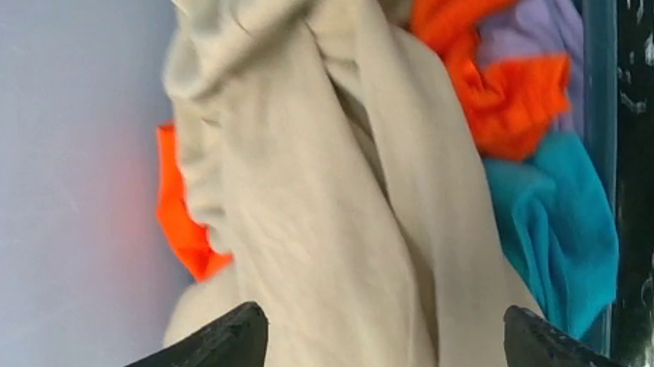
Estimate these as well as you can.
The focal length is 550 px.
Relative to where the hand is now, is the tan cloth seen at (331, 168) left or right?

For the tan cloth seen at (331, 168), it's left.

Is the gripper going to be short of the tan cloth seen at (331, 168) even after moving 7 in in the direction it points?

no

